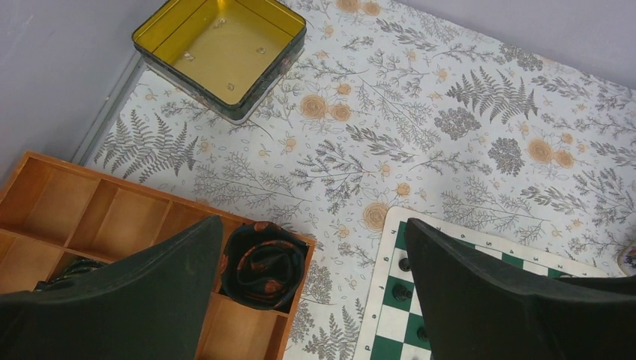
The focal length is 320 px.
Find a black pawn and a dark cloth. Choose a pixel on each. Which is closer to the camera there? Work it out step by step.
Black pawn: at (403, 294), depth ≈ 41.0 cm
Dark cloth: at (261, 269), depth ≈ 35.6 cm
Comparison: 35.6 < 41.0
Answer: dark cloth
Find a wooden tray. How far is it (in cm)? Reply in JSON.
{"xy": [64, 202], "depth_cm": 39.0}
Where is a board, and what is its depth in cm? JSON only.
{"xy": [389, 341], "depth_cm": 39.6}
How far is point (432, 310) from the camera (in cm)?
11.4
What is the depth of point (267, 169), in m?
0.438
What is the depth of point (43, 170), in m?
0.380
